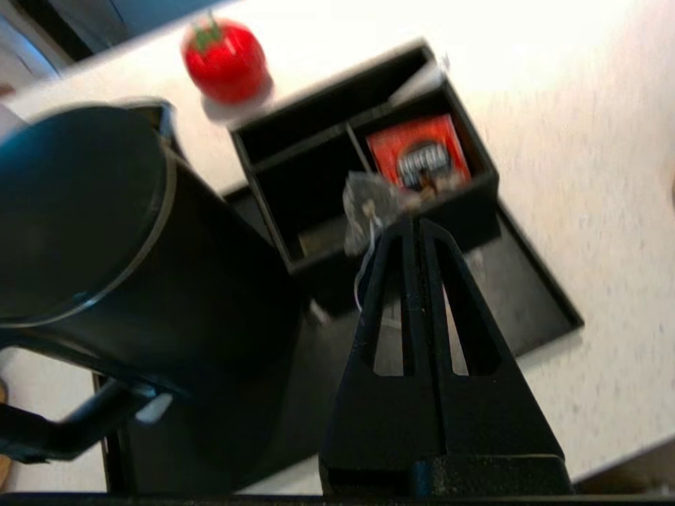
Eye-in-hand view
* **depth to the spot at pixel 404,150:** 356 mm.
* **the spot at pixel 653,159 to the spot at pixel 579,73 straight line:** 106 mm.
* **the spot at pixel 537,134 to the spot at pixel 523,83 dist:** 59 mm.
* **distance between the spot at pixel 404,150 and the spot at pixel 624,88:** 213 mm.
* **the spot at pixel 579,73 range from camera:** 402 mm.
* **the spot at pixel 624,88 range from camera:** 384 mm.
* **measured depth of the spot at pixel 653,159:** 354 mm.
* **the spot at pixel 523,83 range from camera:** 414 mm.
